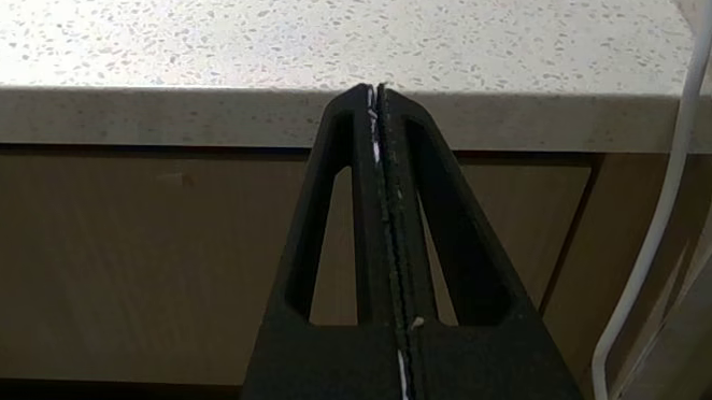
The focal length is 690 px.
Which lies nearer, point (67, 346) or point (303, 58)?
point (303, 58)

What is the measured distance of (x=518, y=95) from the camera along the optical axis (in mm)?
297

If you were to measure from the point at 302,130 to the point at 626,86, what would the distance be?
142 mm

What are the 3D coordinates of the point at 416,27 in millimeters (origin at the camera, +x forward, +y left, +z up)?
(332, -29, 84)

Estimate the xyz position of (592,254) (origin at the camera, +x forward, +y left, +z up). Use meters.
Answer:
(0.409, -0.135, -0.030)

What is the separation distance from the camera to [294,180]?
347 mm

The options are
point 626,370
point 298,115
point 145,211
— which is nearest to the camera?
point 298,115

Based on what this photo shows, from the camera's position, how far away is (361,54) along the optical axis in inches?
12.46

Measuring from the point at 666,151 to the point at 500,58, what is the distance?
85mm

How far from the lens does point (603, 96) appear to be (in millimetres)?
298

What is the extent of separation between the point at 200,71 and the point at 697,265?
0.858ft

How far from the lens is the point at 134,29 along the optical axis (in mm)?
329

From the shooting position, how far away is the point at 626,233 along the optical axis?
0.39m

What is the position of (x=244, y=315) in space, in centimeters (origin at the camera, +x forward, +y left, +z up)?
(44.1, 7.0, -7.2)

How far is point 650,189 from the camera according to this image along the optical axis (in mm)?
363

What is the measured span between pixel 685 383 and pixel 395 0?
28.8 cm

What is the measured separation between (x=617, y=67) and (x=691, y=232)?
0.342 feet

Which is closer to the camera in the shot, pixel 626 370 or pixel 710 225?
pixel 710 225

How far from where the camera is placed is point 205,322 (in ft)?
1.47

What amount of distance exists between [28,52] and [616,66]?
0.27m

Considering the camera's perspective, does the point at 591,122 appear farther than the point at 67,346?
No

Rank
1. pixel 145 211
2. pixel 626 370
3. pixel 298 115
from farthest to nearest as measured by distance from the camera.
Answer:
pixel 626 370 → pixel 145 211 → pixel 298 115

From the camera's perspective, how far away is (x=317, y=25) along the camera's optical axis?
1.095 feet
